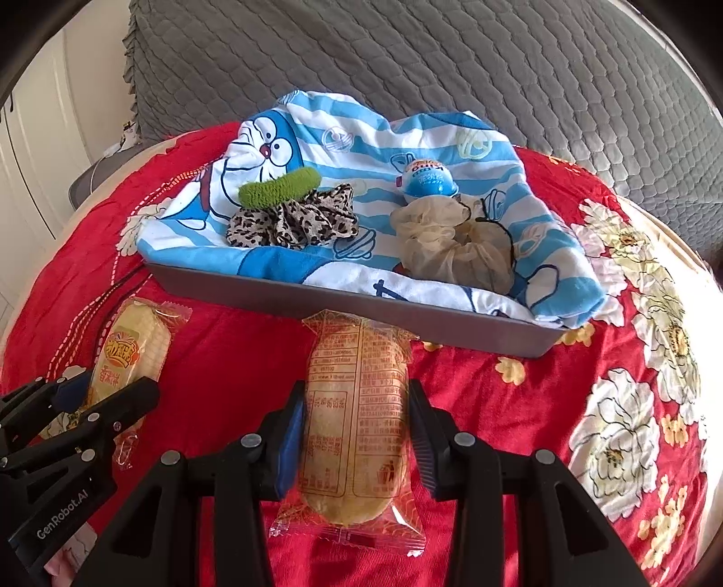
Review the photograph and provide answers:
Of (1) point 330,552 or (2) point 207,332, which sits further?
(2) point 207,332

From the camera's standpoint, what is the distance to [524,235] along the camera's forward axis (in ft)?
0.558

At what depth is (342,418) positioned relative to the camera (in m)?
0.094

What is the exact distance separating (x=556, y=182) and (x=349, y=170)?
280 millimetres

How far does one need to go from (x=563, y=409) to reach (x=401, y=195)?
0.225m

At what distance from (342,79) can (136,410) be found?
0.583m

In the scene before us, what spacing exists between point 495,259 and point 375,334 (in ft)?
0.331

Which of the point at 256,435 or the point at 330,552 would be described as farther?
the point at 330,552

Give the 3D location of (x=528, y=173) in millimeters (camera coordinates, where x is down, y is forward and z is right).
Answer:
(-194, 289, 231)

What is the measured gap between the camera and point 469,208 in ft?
0.553

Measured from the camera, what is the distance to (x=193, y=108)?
1.385 ft

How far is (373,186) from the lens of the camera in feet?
0.852

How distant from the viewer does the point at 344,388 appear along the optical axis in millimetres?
101

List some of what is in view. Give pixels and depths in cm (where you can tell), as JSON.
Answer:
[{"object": "leopard scrunchie", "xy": [294, 221], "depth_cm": 19.2}, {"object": "grey quilted backrest", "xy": [407, 54]}, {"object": "green scrunchie", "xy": [280, 185], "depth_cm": 18.5}, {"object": "blue-striped cartoon cloth", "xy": [339, 131], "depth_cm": 25.8}, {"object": "blue egg-shaped toy", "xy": [427, 179], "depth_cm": 19.4}, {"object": "tray", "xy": [362, 307]}]

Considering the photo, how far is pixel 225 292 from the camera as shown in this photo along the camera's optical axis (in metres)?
0.171

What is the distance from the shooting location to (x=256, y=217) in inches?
8.07

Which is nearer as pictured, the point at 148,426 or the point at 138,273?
the point at 148,426

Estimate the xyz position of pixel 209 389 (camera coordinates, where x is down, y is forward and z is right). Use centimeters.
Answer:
(4.6, 15.0, -9.3)
